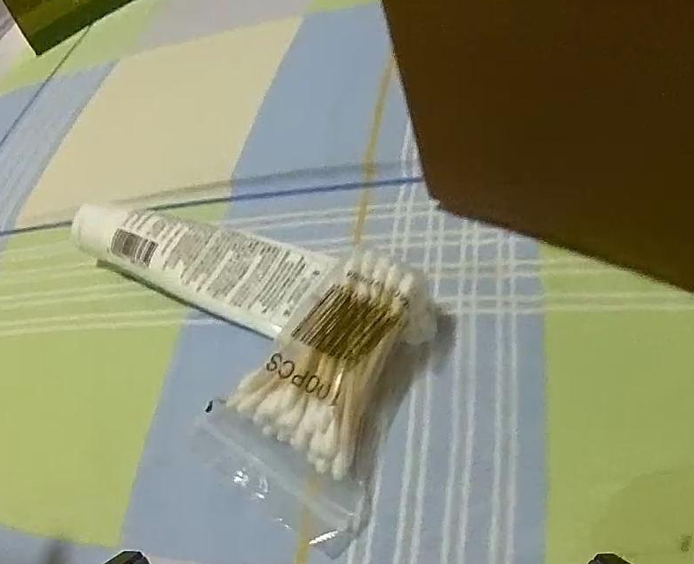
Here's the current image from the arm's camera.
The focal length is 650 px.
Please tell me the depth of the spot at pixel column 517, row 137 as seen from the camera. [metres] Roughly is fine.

0.21m

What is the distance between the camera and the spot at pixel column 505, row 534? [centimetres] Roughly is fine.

18cm

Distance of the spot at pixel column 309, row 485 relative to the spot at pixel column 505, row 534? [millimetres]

65mm

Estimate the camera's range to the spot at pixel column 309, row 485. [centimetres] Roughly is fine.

20cm

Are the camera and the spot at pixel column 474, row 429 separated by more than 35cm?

no

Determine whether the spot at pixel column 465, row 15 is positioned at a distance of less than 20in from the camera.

yes

